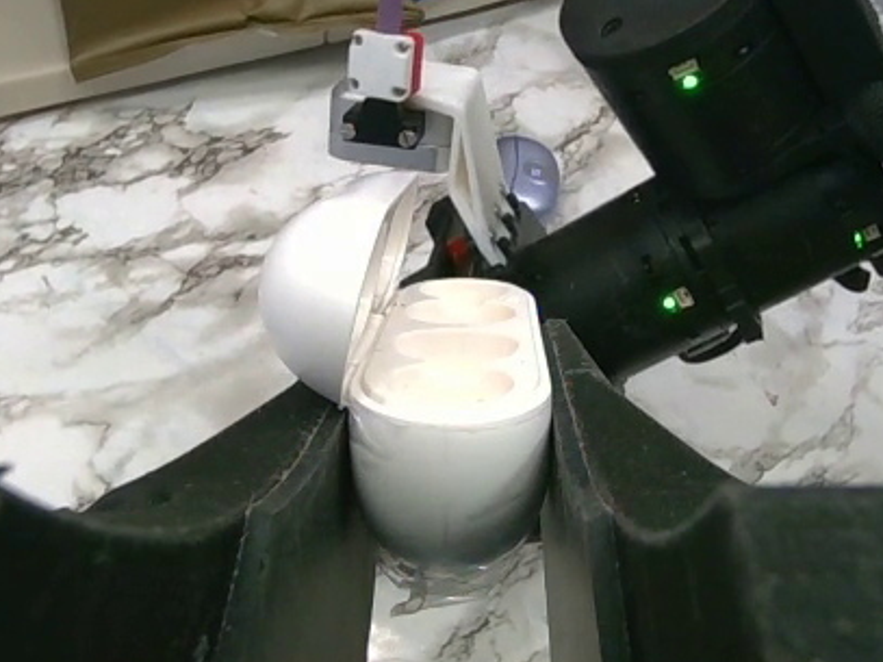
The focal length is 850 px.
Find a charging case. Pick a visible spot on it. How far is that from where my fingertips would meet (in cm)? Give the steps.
Where the fingertips would meet: pixel (464, 337), depth ≈ 14.9 cm
Charging case: pixel (434, 365), depth ≈ 10.3 cm
Forward = object depth − fingertip depth = 10.3 − 14.9 = -4.6 cm
Right of the fingertips ≈ -0.2 cm
Down from the fingertips ≈ -0.2 cm
Straight-line distance = √(forward² + right² + down²) = √((-4.6)² + (-0.2)² + (-0.2)²) = 4.6 cm
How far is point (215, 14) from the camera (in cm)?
46.0
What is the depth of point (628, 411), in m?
0.100
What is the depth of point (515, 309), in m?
0.124
